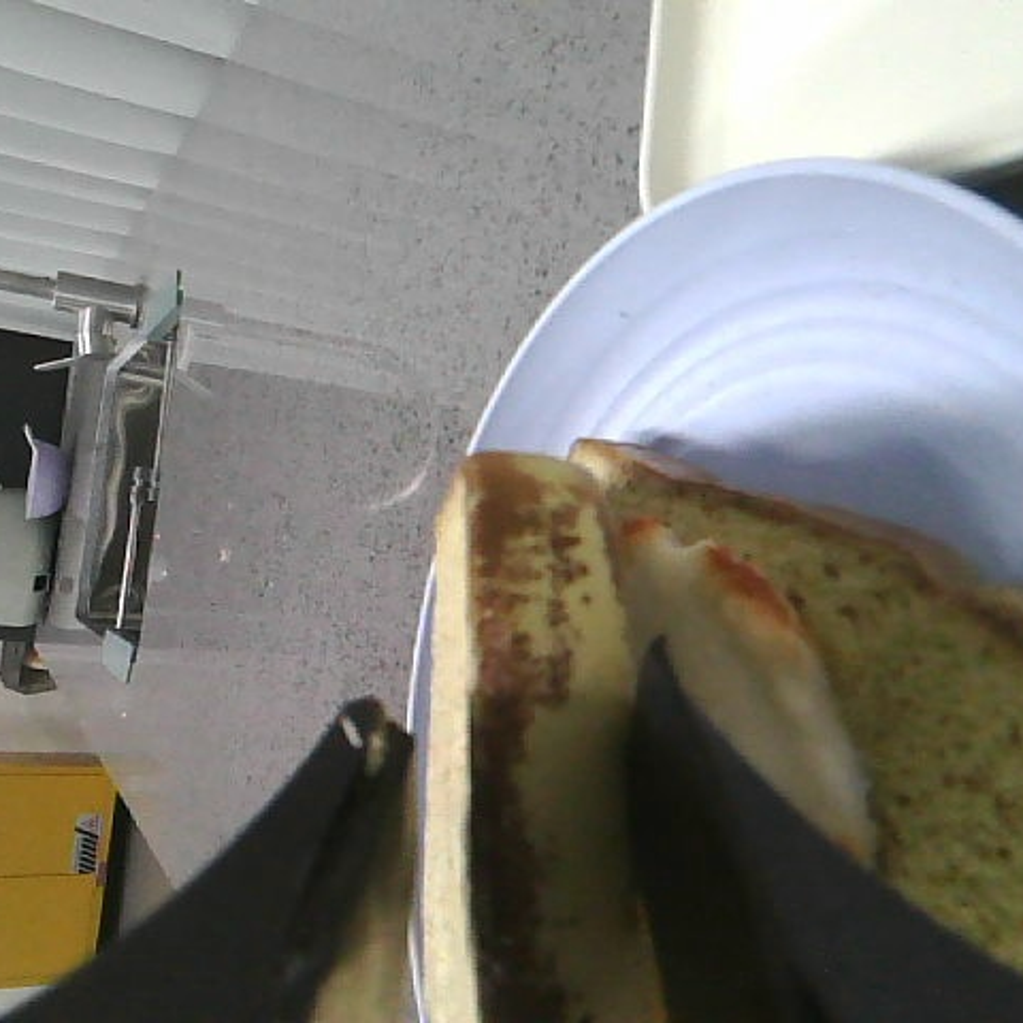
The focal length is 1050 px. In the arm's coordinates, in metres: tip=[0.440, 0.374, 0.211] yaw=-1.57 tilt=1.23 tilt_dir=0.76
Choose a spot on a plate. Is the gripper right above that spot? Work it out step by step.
Plate: at (838, 331)
Spot straight below the gripper: (851, 792)
Gap right in the image ≈ -0.013 m
Gap up in the image ≈ 0.082 m
Image right, in the arm's axes = (cos(yaw), sin(yaw)) = (cos(-1.57), sin(-1.57)) = (0.001, -1.000)
Image up, in the arm's axes = (-sin(yaw), cos(yaw)) = (1.000, 0.001)
Move = gap right * image right + gap up * image up = -0.013 * (0.001, -1.000) + 0.082 * (1.000, 0.001) = (0.082, 0.013) m
Goal = tip + move = (0.440, 0.374) + (0.082, 0.013) = (0.522, 0.387) m
Distance to move = sqrt(0.082^2 + 0.013^2) = 0.083 m
Lined up (within 0.02 m)? 0.083 >= 0.02, so no
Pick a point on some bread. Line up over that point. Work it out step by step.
Bread: at (966, 702)
Spot straight below the gripper: (851, 792)
Gap right in the image ≈ 0.010 m
Gap up in the image ≈ 0.011 m
Image right, in the arm's axes = (cos(yaw), sin(yaw)) = (cos(-1.57), sin(-1.57)) = (0.001, -1.000)
Image up, in the arm's axes = (-sin(yaw), cos(yaw)) = (1.000, 0.001)
Move = gap right * image right + gap up * image up = 0.010 * (0.001, -1.000) + 0.011 * (1.000, 0.001) = (0.011, -0.010) m
Goal = tip + move = (0.440, 0.374) + (0.011, -0.010) = (0.451, 0.364) m
Distance to move = sqrt(0.011^2 + (-0.010)^2) = 0.015 m
Lined up before the move (within 0.02 m)? 0.015 < 0.02, so yes
